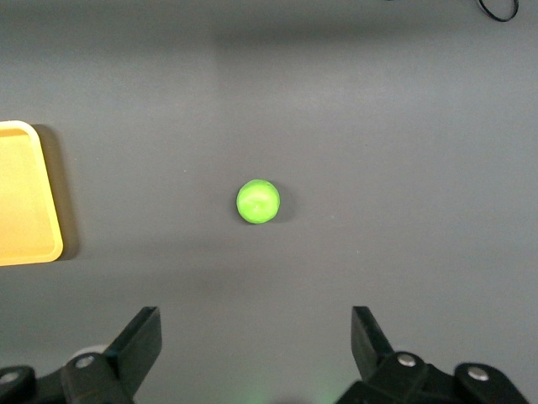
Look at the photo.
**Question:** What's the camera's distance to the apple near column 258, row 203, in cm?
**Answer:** 55.2 centimeters, roughly.

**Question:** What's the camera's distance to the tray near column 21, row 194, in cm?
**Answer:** 62.0 centimeters, roughly.

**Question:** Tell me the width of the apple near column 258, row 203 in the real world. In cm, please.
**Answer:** Somewhere near 7.8 centimeters.

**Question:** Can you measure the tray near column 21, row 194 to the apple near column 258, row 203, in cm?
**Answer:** 46.4 centimeters

